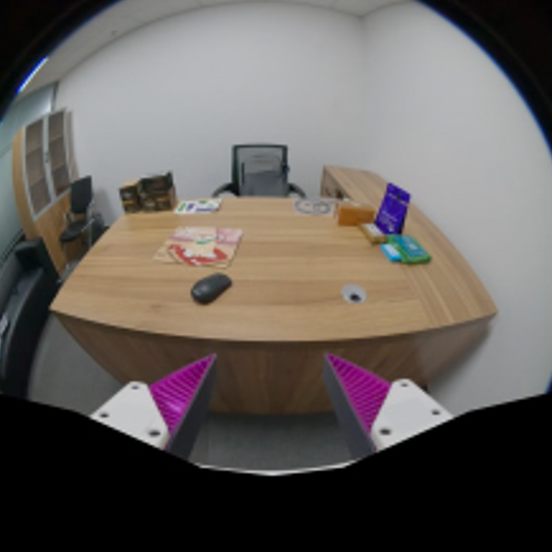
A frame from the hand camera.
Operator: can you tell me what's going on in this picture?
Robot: a gripper with two magenta-lined fingers is in front of a curved wooden desk in an office, with a few boxes, a colorful printed sheet and some other small items on top.
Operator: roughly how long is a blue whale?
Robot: an adult blue whale is usually around 25 meters long, and some reach about 30 meters.
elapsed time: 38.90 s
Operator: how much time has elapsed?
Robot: 38.90 s
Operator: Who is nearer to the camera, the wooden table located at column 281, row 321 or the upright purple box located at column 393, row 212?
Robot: wooden table
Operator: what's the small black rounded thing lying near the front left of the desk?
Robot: it looks like a black computer mouse.
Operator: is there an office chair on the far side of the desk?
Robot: yes, there's an office chair behind the desk.
